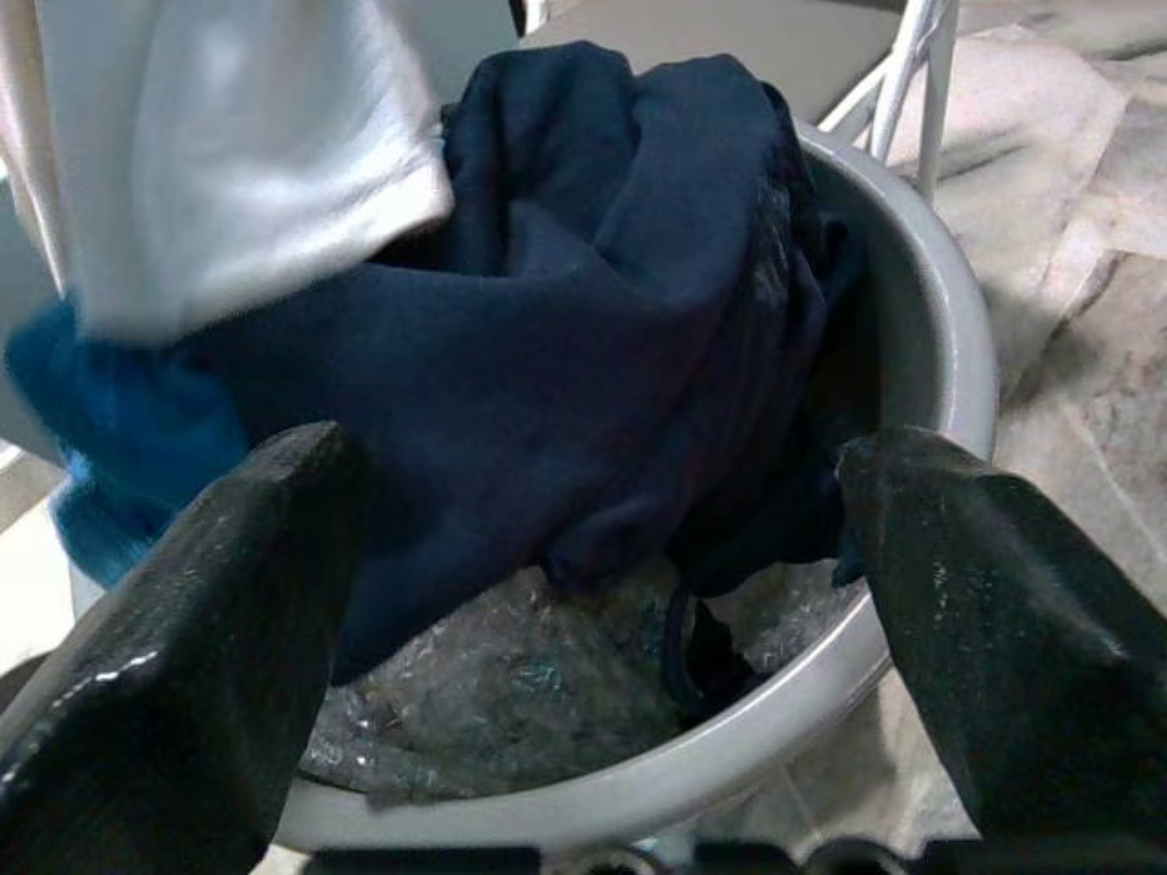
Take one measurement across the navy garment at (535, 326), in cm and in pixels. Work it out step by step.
True size ≈ 12.8 cm
Endpoints: (450, 118), (633, 563)
Size in the image = √((633 − 450)² + (563 − 118)²) = 481 px
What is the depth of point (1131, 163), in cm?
97.5
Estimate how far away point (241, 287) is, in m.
0.150
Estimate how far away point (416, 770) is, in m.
0.199
